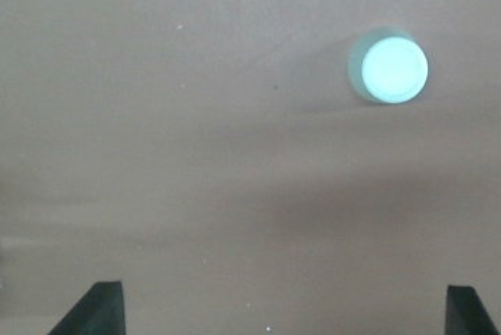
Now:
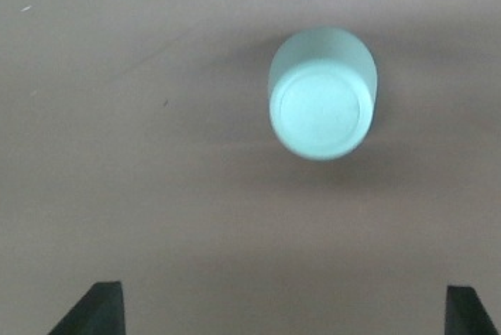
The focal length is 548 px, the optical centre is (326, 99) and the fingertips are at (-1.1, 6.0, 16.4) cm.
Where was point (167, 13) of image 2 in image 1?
[276, 24]
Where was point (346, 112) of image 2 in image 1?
[412, 69]
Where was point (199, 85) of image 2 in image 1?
[299, 72]
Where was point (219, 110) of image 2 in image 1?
[313, 88]
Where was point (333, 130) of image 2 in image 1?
[404, 83]
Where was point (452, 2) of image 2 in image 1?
[471, 4]
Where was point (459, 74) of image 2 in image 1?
[480, 53]
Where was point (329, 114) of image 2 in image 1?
[401, 72]
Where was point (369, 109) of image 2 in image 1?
[425, 69]
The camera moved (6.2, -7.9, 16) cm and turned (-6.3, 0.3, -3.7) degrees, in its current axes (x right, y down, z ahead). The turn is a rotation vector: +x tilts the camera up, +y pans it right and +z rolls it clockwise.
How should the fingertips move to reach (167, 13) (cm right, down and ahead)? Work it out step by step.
In image 1: (276, 24)
Lens distortion: small
Corrected for the turn = (276, 24) rotated by (6.3, -0.3, 3.7) degrees = (279, -42)
Disparity in x = 279 - 167 = 112 px
Pixels from centre = 279 - 326 = -47 px
Depth = (focal length · move right - pixels from centre · move ahead) / disparity = (548 · 6.2 - (-47) · 16) / 112 = (3397.6 - (-752)) / 112 = 4149.6 / 112 = 37.1 cm
Right of the camera = (x - centre x) · depth / focal length = (167 - 326) · 37.1 / 548 = -10.8 cm
Down from the camera = (y - centre y) · depth / focal length = (13 - 99) · 37.1 / 548 = -5.8 cm
From the fingertips = (right, down, depth) - fingertips = (-10.8, -5.8, 37.1) - (-1.1, 6.0, 16.4) = (-9.7, -11.8, 20.7) cm
Between the fingers? no
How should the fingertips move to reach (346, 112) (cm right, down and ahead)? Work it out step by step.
In image 1: (412, 69)
Lens distortion: small
Corrected for the turn = (412, 69) rotated by (6.3, -0.3, 3.7) degrees = (414, 14)
Disparity in y = 14 - 112 = -98 px
Pixels from centre = 14 - 99 = -85 px
Depth = (focal length · move down - pixels from centre · move ahead) / disparity = (548 · (-7.9) - (-85) · 16) / (-98) = (-4329.2 - (-1360)) / (-98) = -2969.2 / (-98) = 30.3 cm
Right of the camera = (x - centre x) · depth / focal length = (346 - 326) · 30.3 / 548 = 1.1 cm
Down from the camera = (y - centre y) · depth / focal length = (112 - 99) · 30.3 / 548 = 0.7 cm
From the fingertips = (right, down, depth) - fingertips = (1.1, 0.7, 30.3) - (-1.1, 6.0, 16.4) = (2.2, -5.3, 13.9) cm
Between the fingers? no
